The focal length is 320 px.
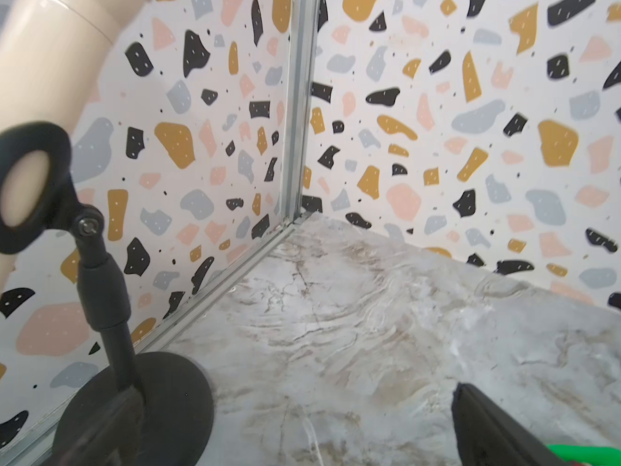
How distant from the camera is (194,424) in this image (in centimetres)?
24.7

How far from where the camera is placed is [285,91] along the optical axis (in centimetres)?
51.9

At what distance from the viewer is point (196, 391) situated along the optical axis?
268 millimetres

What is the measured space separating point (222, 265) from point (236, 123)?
0.204 m

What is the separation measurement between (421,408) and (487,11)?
440mm

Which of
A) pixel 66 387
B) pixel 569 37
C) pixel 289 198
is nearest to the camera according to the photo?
pixel 66 387

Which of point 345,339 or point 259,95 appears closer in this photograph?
point 345,339

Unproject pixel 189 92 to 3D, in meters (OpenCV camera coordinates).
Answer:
(-0.138, -0.149, 0.350)

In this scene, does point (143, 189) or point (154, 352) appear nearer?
point (154, 352)

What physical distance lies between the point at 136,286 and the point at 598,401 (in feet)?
1.614

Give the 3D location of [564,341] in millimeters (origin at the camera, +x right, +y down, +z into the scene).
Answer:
(300, 119, 394)

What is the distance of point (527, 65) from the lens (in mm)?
409

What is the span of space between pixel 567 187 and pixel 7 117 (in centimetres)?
56.6

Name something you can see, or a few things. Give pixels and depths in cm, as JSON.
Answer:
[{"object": "tray", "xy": [602, 457], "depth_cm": 24.6}, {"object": "cream microphone", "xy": [9, 120], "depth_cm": 12.2}]

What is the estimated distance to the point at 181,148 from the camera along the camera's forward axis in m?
0.361

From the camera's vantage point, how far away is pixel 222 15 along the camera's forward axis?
36.0 centimetres

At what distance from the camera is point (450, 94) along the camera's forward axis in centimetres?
45.6

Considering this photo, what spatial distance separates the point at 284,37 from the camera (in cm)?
47.7
